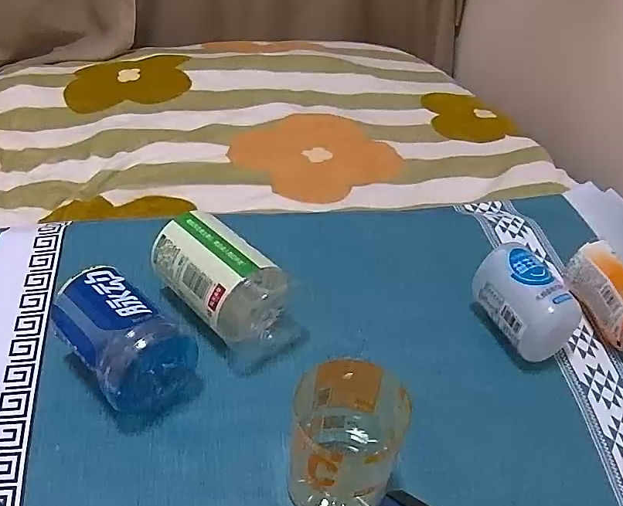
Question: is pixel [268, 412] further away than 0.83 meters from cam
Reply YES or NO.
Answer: NO.

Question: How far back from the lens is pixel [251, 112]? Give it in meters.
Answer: Looks like 1.075 meters.

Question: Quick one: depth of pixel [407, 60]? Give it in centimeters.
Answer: About 143.1 centimeters from the camera.

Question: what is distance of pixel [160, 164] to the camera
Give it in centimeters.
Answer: About 92.3 centimeters from the camera.

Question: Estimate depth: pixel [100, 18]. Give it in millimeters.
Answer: Roughly 1272 millimeters.

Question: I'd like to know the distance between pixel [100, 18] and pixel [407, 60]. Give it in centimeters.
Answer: Looks like 76.5 centimeters.

